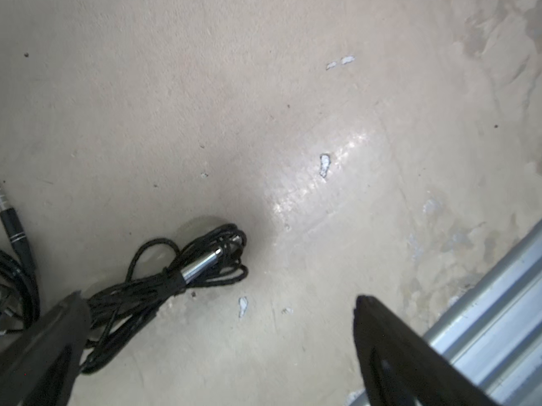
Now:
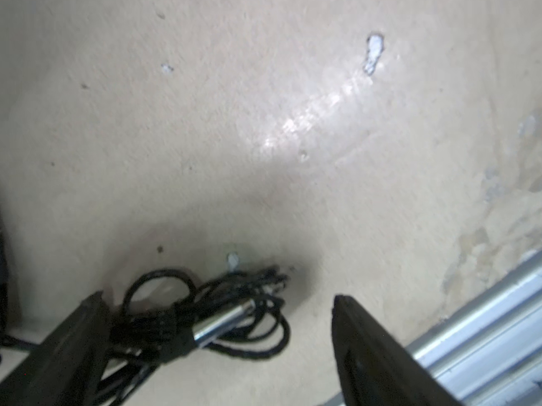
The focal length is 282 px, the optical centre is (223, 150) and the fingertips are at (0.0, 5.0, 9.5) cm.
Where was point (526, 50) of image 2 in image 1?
[416, 162]
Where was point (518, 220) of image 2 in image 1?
[439, 273]
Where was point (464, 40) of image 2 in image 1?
[377, 157]
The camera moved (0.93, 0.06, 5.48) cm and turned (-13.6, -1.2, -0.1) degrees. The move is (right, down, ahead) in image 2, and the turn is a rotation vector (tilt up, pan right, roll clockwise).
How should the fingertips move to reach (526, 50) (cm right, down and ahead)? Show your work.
In image 1: (416, 162)
Lens distortion: small
With the camera's turn undone = (416, 162) rotated by (13.6, 1.2, 0.1) degrees = (429, 94)
Shift in x = 429 - 526 = -97 px
Pixels from centre = 429 - 223 = 206 px
Depth = (focal length · move right - pixels from centre · move ahead) / shift = (282 · 0.93 - 206 · 5.48) / (-97) = (262.26 - 1128.88) / (-97) = -866.62 / (-97) = 8.9 cm
Right of the camera ≈ 9.6 cm
Down from the camera ≈ -3.0 cm
Offset = (right, down, depth) - fingertips = (9.6, -3.0, 8.9) - (0.0, 5.0, 9.5) = (9.6, -8.0, -0.6) cm
Between the fingers? no
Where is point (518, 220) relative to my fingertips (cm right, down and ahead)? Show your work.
In image 1: (439, 273)
Lens distortion: small
With the camera's turn undone = (439, 273) rotated by (13.6, 1.2, 0.1) degrees = (433, 201)
Shift in x = 433 - 518 = -85 px
Pixels from centre = 433 - 223 = 210 px
Depth = (focal length · move right - pixels from centre · move ahead) / shift = (282 · 0.93 - 210 · 5.48) / (-85) = (262.26 - 1150.8) / (-85) = -888.54 / (-85) = 10.5 cm
Right of the camera ≈ 11.1 cm
Down from the camera ≈ 2.4 cm
Offset = (right, down, depth) - fingertips = (11.1, 2.4, 10.5) - (0.0, 5.0, 9.5) = (11.1, -2.6, 1.0) cm
Between the fingers? no
